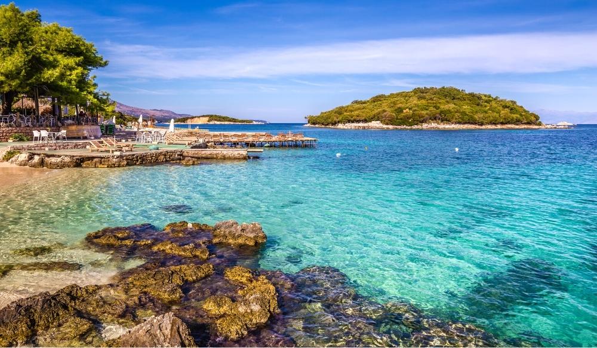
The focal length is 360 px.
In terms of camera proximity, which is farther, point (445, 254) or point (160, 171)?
point (160, 171)

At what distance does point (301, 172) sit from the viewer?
80.1 ft

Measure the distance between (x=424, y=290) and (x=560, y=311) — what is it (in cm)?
239

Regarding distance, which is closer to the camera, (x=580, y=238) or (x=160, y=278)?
(x=160, y=278)

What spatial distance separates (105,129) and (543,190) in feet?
130

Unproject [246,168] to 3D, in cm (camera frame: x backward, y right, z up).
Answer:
(-2614, -379, 44)

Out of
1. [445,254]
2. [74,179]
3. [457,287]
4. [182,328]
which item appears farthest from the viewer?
[74,179]

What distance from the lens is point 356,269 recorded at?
8469mm

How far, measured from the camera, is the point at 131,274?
753 cm

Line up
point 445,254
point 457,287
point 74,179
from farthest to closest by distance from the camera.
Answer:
point 74,179 → point 445,254 → point 457,287

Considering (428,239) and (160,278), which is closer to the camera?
(160,278)

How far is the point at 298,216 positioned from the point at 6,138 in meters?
26.3

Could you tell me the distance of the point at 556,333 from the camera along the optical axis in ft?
19.6

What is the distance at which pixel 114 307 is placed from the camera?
238 inches

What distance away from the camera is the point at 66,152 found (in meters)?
24.5

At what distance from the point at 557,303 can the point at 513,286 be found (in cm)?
84

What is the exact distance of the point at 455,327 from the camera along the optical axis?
597cm

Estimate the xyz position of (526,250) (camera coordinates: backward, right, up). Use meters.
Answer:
(-9.68, 6.18, -2.07)

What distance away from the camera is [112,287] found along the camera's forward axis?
22.2 ft

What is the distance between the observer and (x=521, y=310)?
6.63 meters

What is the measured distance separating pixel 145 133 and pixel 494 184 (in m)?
29.7

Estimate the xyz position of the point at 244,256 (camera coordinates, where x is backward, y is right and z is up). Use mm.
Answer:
(-9000, -1364, -2080)

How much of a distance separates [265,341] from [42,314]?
3.54 meters
